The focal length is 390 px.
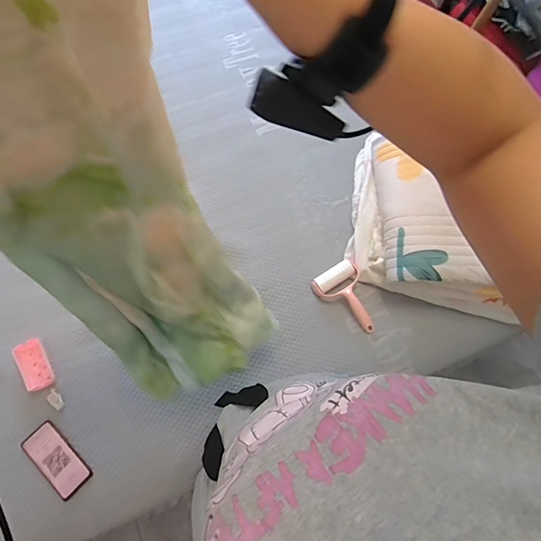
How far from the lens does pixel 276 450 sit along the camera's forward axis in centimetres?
28.1

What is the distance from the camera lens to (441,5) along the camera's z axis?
1943mm

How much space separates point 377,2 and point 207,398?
830 millimetres

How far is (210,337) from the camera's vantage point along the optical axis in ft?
2.50

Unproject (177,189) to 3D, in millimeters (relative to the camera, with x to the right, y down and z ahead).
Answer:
(-147, -127, 606)

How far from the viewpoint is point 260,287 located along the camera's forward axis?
3.244 feet

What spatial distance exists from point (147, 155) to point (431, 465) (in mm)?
501

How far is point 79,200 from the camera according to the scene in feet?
1.66

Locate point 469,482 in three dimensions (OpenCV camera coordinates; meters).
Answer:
(0.104, 0.110, 0.205)

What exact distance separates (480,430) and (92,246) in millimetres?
534

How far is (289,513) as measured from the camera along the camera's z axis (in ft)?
0.79

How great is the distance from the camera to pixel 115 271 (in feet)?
2.05

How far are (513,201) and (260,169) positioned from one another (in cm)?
83.3

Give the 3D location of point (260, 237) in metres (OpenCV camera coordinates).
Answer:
(-0.028, -0.086, 1.025)

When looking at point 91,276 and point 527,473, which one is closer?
point 527,473

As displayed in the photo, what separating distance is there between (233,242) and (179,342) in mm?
334

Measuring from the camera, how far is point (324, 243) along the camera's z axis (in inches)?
40.76

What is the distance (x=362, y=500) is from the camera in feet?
0.75

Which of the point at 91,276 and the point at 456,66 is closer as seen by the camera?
the point at 456,66

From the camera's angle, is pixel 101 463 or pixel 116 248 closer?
pixel 116 248

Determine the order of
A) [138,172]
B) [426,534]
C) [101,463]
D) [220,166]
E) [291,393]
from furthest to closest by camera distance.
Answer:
[220,166] → [101,463] → [138,172] → [291,393] → [426,534]

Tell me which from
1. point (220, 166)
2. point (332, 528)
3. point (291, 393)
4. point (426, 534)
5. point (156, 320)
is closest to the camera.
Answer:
point (426, 534)

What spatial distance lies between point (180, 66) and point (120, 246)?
55.5 centimetres
